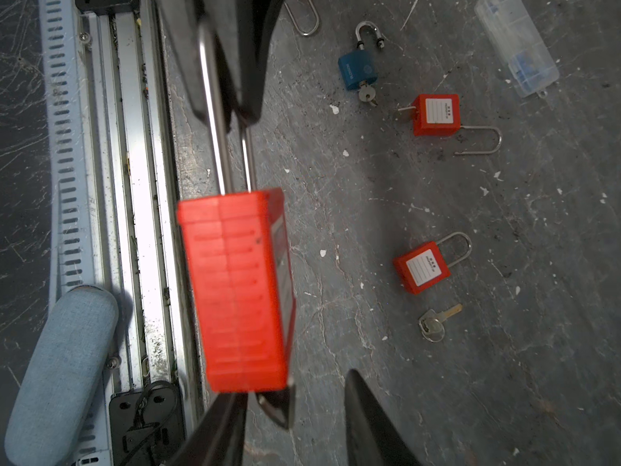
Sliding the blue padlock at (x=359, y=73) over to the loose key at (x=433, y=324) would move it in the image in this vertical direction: down.
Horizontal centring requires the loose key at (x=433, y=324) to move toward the left.
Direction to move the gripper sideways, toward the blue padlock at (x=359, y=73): right.
